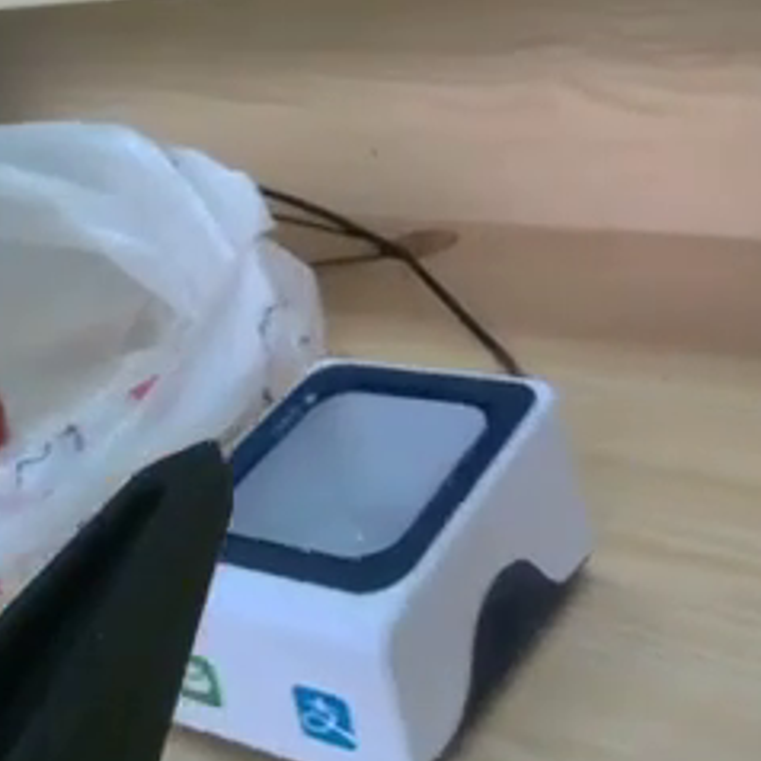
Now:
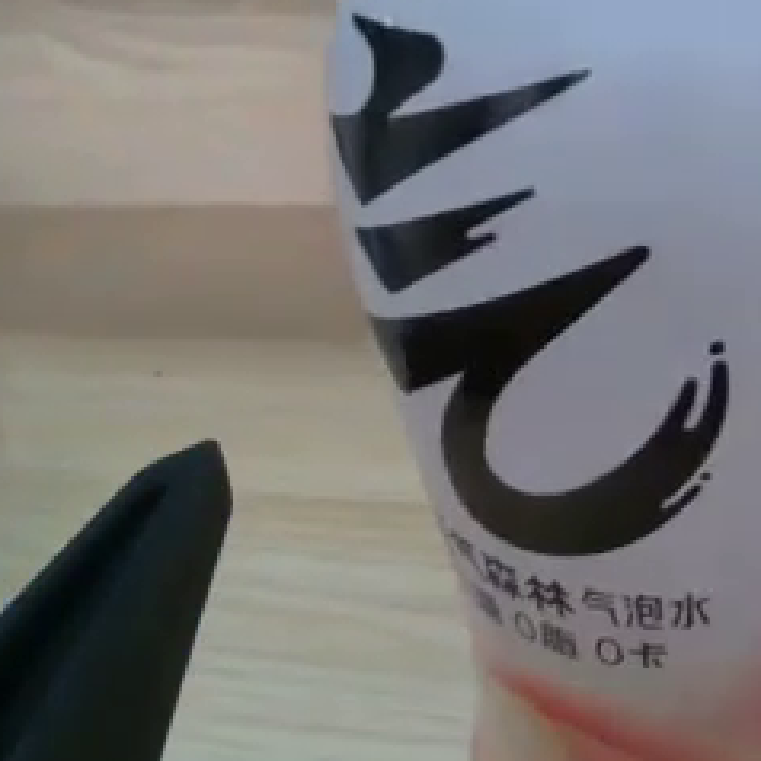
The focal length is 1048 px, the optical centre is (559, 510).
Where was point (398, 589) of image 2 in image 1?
out of view
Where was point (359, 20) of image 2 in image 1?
out of view
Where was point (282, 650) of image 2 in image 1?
out of view
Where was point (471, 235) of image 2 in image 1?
out of view
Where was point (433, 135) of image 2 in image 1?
out of view
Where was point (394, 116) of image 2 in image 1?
out of view
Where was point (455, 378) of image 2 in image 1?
out of view
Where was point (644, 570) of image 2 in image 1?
out of view
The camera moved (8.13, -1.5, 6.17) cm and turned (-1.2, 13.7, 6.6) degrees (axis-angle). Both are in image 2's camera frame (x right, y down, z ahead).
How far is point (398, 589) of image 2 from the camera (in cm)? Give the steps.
Same point in image 1: out of view, so can't triangulate
Depth ≈ 28.1 cm
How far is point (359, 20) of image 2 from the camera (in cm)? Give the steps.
Same point in image 1: out of view, so can't triangulate
Depth ≈ 8.8 cm
